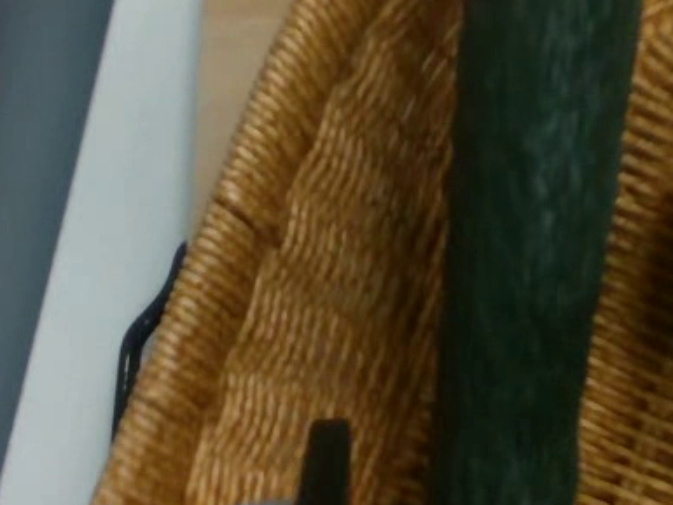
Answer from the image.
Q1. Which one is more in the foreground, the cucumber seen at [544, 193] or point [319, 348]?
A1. the cucumber seen at [544, 193]

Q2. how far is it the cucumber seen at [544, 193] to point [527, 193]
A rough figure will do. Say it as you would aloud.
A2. three millimetres

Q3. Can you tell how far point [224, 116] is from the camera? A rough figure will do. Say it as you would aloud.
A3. three hundred thirty-one millimetres

